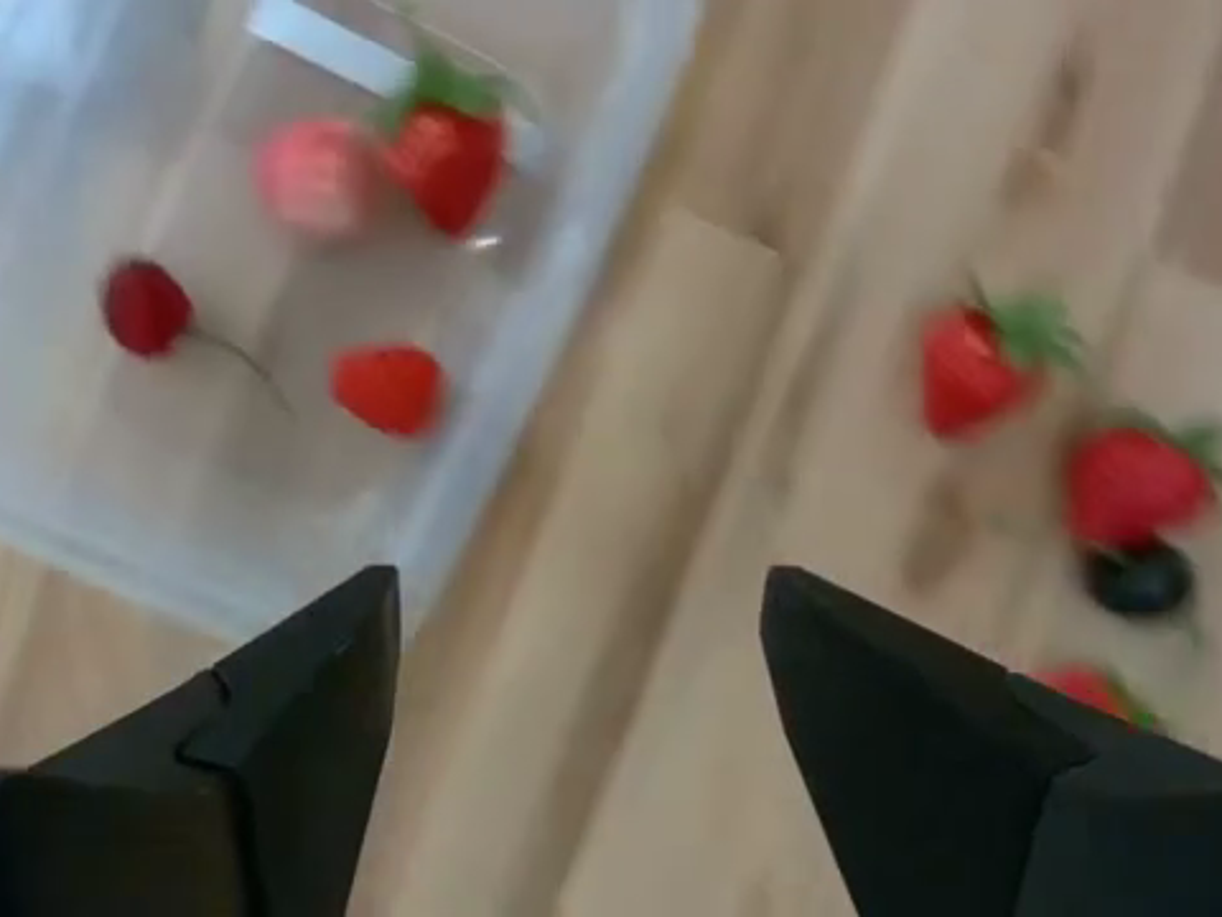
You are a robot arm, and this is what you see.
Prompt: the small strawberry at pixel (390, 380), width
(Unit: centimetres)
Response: 2.9 cm

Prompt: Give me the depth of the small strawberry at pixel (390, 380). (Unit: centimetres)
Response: 20.8 cm

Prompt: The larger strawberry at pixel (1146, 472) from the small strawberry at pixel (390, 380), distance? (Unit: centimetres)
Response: 19.9 cm

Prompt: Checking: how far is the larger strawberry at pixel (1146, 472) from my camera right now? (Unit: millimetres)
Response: 215 mm

